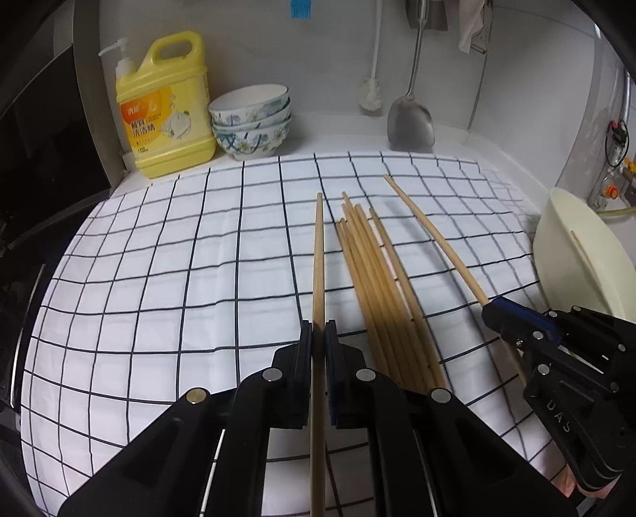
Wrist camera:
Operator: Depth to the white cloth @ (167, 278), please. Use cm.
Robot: 19.0 cm
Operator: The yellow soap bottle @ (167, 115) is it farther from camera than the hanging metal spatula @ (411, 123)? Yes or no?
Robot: No
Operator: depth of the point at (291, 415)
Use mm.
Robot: 67 mm
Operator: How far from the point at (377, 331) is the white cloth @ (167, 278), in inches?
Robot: 7.2 in
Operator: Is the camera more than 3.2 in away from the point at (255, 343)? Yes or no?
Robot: Yes
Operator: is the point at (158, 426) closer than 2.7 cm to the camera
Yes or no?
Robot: No
